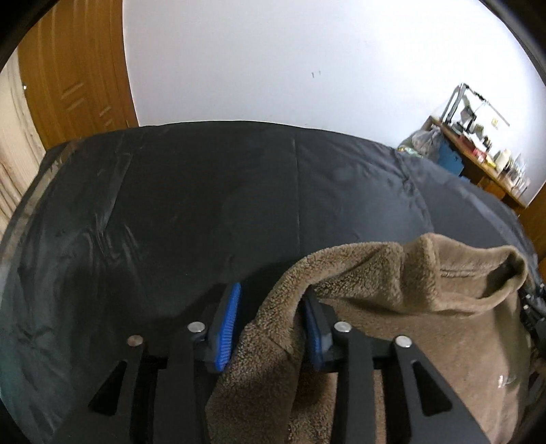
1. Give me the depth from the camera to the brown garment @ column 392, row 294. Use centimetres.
Its depth is about 10.8 cm.
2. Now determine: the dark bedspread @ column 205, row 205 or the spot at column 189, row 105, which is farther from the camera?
Farther: the spot at column 189, row 105
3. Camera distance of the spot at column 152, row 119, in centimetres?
It's roughly 129.5 cm from the lens.
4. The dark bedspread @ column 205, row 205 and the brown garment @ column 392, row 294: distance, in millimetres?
Estimated: 153 mm.
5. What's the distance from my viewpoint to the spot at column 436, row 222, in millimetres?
193 mm from the camera.
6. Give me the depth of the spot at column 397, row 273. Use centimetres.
11.0 cm, roughly.
